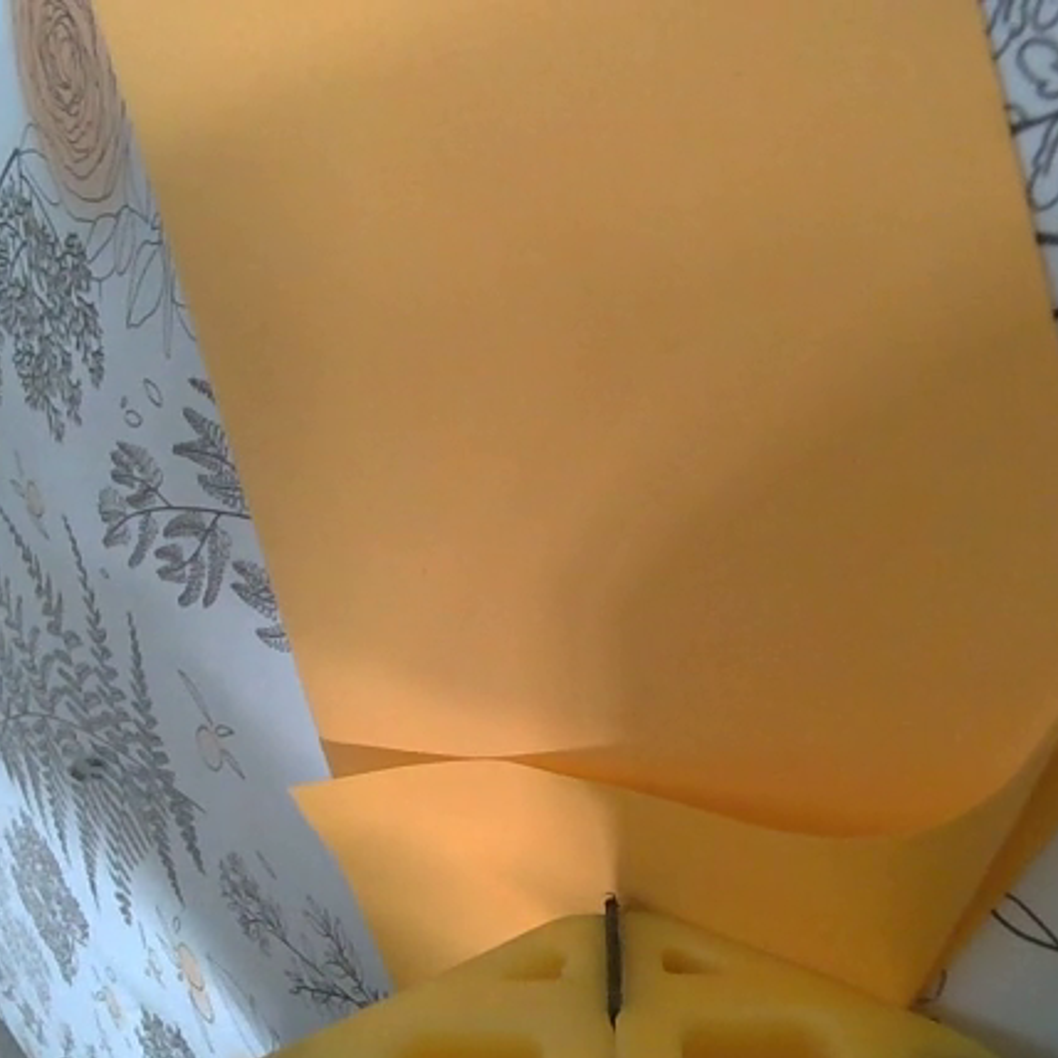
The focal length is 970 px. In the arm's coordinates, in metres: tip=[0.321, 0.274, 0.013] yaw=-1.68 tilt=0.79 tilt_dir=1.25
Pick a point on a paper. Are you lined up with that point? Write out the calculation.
Paper: pixel (626, 320)
Spot straight below the gripper: (630, 949)
Gap right in the image ≈ 0.002 m
Gap up in the image ≈ 0.060 m
Image right, in the arm's axes = (cos(yaw), sin(yaw)) = (cos(-1.68), sin(-1.68)) = (-0.109, -0.994)
Image up, in the arm's axes = (-sin(yaw), cos(yaw)) = (0.994, -0.109)
Move = gap right × image right + gap up × image up = 0.002 × (-0.109, -0.994) + 0.060 × (0.994, -0.109) = (0.059, -0.009) m
Target = tip + move = (0.321, 0.274) + (0.059, -0.009) = (0.380, 0.265) m
Distance to move = √(0.059² + (-0.009)²) = 0.060 m
Lined up (within 0.02 m)? 0.060 ≥ 0.02, so no
